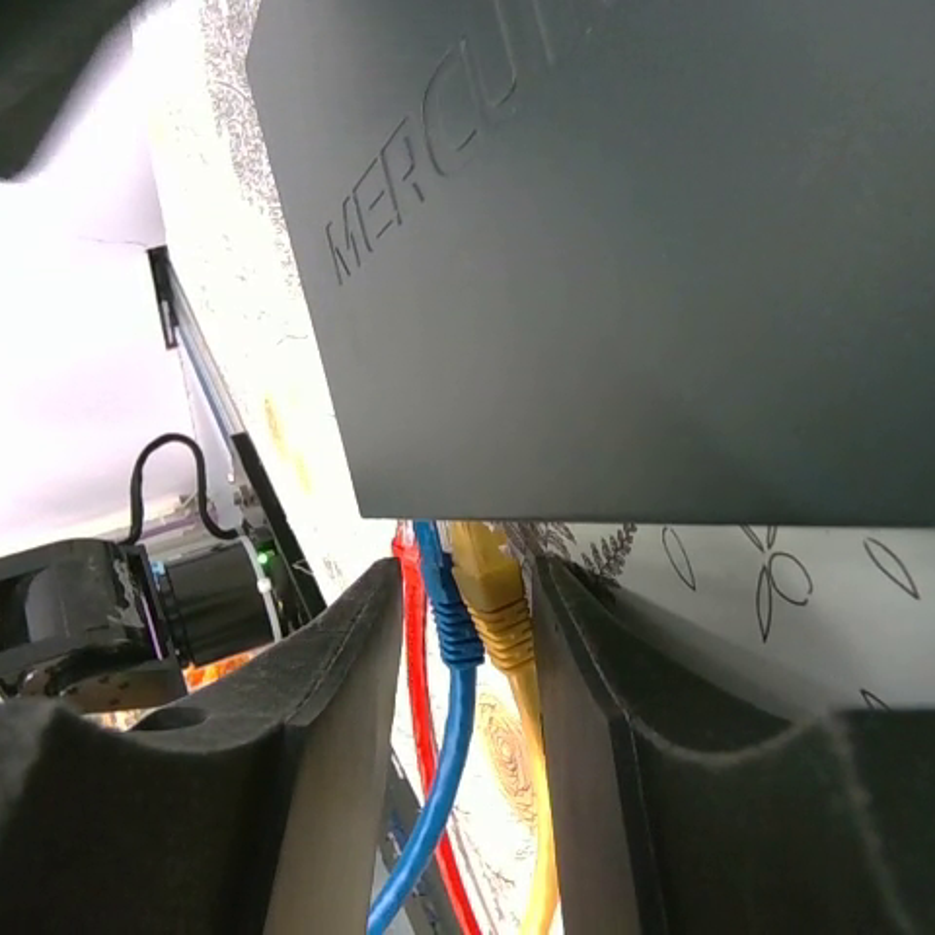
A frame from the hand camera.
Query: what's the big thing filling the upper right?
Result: It's a dark gray device casing with raised lettering on it.
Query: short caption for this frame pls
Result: Gripper at network cable plugs
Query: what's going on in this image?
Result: A gripper's dark jaws are positioned around colored network cables plugged in under a dark gray box, with another robot arm visible in the background.
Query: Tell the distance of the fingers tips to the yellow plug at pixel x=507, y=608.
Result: 11 millimetres
